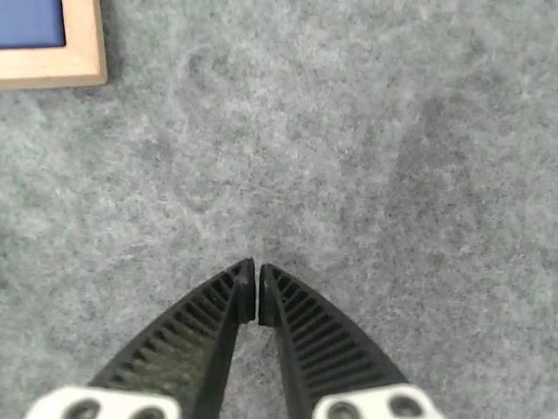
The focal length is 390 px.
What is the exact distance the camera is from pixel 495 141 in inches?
6.13

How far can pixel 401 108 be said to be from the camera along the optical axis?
15.1 centimetres

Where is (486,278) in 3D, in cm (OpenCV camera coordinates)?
(8.0, 2.8, 15.0)

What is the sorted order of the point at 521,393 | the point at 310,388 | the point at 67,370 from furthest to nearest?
1. the point at 521,393
2. the point at 67,370
3. the point at 310,388

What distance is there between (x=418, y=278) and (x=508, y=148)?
0.06 metres

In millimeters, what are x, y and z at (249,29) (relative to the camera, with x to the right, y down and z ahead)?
(-9, -64, 145)

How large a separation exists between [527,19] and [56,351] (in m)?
0.21

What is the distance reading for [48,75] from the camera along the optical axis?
4.85 inches

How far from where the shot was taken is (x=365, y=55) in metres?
0.15

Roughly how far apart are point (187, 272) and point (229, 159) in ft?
0.14

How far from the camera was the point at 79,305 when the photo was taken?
12.8cm

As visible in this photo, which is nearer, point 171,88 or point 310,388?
point 310,388

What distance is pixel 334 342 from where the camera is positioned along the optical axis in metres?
0.09

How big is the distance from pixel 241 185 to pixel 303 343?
0.209ft

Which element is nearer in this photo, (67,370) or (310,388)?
(310,388)

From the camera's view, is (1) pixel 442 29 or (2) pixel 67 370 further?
(1) pixel 442 29

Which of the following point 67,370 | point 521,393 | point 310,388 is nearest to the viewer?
point 310,388

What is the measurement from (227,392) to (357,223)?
7.3cm

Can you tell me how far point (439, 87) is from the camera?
0.15m

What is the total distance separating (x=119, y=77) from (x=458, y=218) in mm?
133

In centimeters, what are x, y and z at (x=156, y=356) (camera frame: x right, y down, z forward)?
(-2.5, 3.3, 8.6)

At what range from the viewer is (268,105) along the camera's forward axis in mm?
144

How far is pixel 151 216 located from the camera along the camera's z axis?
134 millimetres
